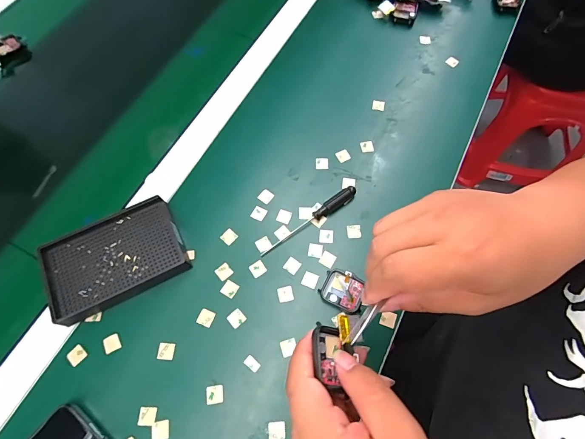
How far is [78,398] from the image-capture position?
33.7cm

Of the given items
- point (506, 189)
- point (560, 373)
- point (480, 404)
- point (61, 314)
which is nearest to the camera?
point (560, 373)

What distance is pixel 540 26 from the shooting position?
694mm

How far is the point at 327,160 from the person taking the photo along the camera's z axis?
0.427m

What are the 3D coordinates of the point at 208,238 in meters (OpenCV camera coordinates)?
(-0.096, 0.021, 0.396)

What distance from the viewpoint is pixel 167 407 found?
333mm

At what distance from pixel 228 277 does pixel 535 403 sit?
11.43 inches

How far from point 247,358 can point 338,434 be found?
17.1cm

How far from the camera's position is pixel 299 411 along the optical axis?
0.203 meters

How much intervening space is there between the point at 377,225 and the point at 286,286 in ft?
0.532

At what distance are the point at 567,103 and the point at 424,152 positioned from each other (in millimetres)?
717

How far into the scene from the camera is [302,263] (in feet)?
1.242

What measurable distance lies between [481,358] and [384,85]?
36.1 cm

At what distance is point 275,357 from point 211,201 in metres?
0.191

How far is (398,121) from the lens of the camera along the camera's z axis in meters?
0.447

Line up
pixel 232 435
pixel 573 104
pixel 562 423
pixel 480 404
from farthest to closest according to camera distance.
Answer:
pixel 573 104 → pixel 232 435 → pixel 480 404 → pixel 562 423

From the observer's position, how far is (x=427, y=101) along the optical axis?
457 mm

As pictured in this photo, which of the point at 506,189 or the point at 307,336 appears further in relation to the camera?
the point at 506,189

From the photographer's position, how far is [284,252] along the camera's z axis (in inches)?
15.09

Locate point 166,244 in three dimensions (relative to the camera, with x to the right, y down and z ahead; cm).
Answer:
(-13.8, 2.7, 38.2)

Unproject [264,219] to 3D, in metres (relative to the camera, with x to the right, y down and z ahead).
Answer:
(-0.032, 0.000, 0.401)

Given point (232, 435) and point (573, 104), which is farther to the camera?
point (573, 104)

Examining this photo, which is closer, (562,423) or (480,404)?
(562,423)
